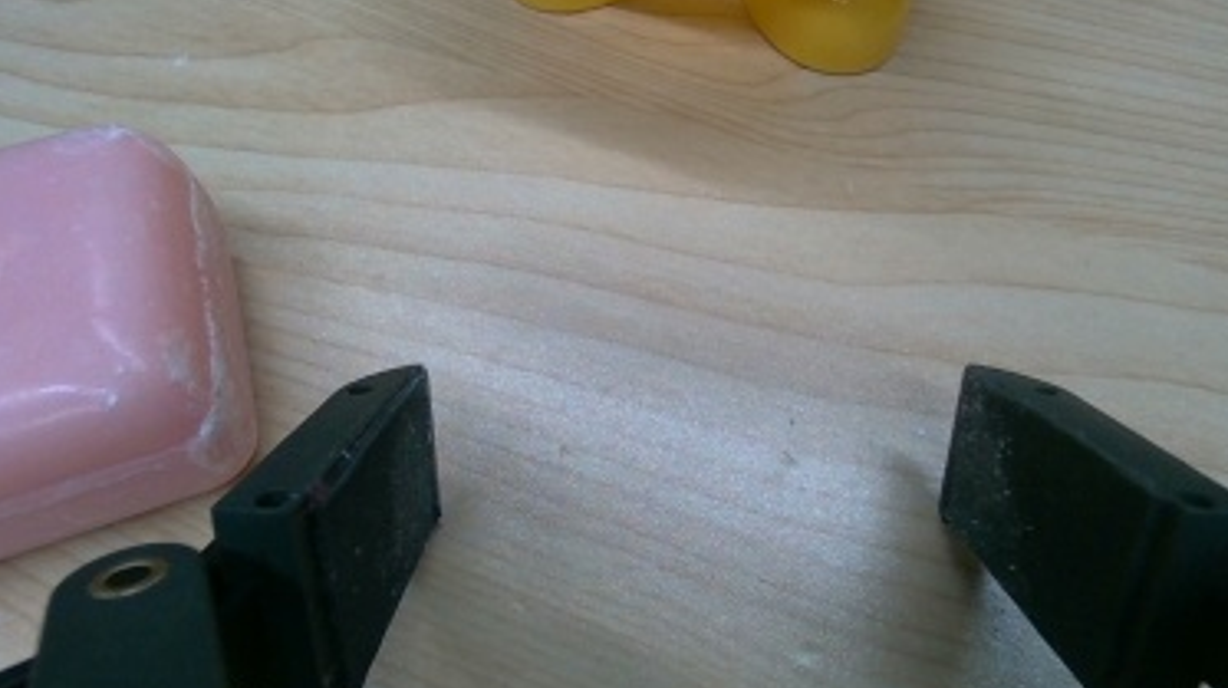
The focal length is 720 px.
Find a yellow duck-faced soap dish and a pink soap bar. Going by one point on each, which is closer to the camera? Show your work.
Yellow duck-faced soap dish: at (834, 31), depth: about 14.1 cm
Pink soap bar: at (90, 363), depth: about 8.5 cm
Depths: 8.5 < 14.1
Closer to the camera: pink soap bar
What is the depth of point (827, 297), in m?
0.121
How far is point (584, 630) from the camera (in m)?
0.096
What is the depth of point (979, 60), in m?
0.148
